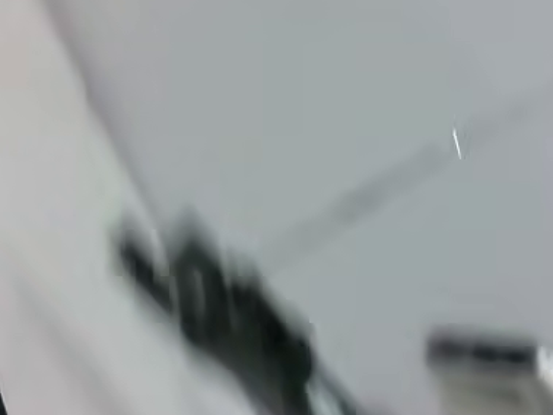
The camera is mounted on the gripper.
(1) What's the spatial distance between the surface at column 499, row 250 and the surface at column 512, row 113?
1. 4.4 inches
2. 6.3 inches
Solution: 1
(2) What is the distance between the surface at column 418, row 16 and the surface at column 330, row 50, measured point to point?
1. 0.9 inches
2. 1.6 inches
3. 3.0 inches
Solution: 3
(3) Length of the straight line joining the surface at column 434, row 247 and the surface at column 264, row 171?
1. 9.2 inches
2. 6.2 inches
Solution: 2
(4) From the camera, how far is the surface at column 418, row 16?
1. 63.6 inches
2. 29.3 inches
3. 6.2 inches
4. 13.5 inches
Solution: 2
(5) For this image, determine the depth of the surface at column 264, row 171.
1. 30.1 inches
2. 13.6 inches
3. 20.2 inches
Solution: 1
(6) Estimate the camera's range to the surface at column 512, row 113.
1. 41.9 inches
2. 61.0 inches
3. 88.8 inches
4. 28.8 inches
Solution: 4
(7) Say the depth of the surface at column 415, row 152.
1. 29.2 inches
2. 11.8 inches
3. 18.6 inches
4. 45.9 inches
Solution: 1
